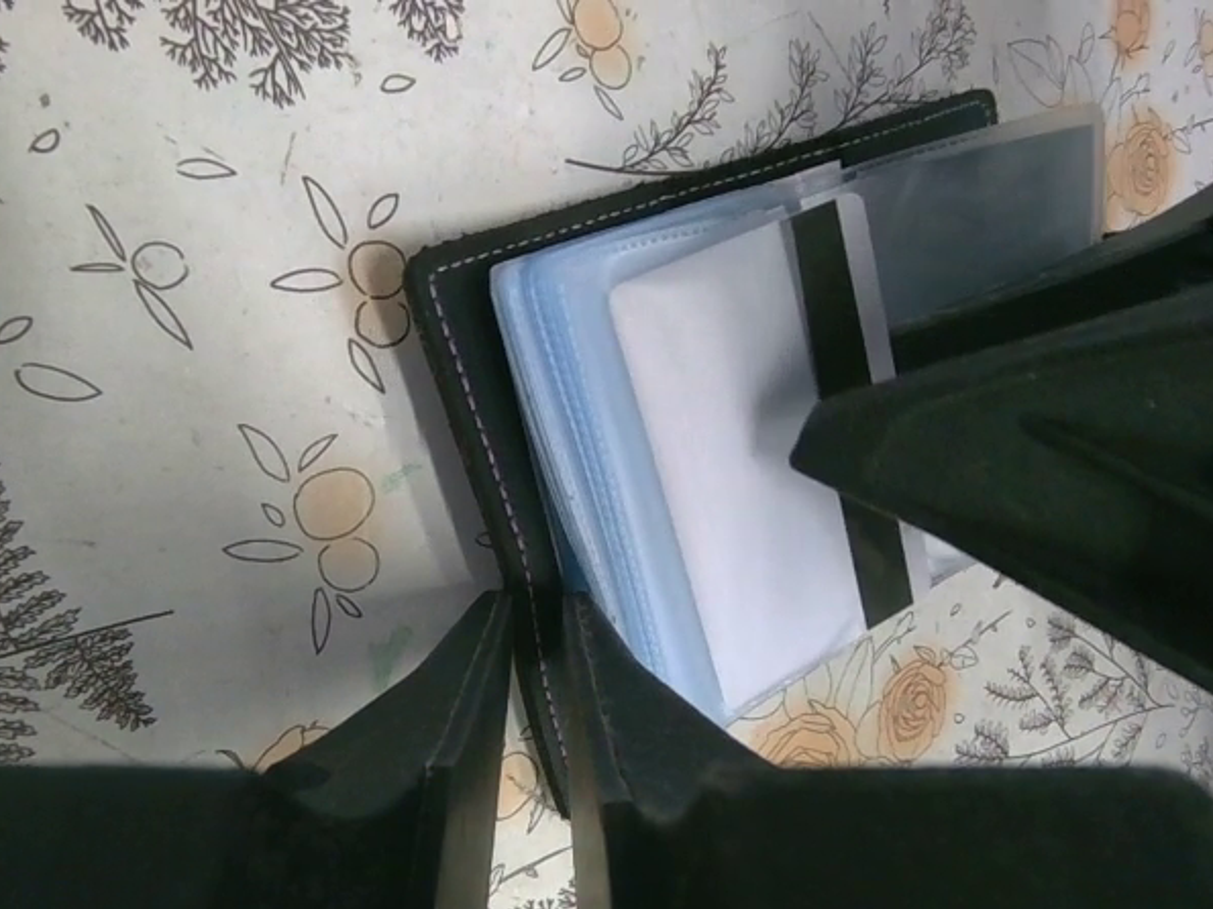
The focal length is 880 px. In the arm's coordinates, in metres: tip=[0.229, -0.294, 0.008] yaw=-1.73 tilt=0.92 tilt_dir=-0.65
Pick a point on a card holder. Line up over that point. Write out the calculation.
Card holder: pixel (451, 265)
Where the gripper would land: (535, 608)
Offset right in the picture ≈ -0.016 m
Offset up in the picture ≈ 0.055 m
Picture right, in the arm's axes = (cos(yaw), sin(yaw)) = (cos(-1.73), sin(-1.73)) = (-0.159, -0.987)
Picture up, in the arm's axes = (-sin(yaw), cos(yaw)) = (0.987, -0.159)
Move = offset right × picture right + offset up × picture up = -0.016 × (-0.159, -0.987) + 0.055 × (0.987, -0.159) = (0.057, 0.007) m
Goal = tip + move = (0.229, -0.294) + (0.057, 0.007) = (0.286, -0.287) m
Distance to move = √(0.057² + 0.007²) = 0.057 m
Lined up before moving (within 0.02 m)? 0.057 ≥ 0.02, so no
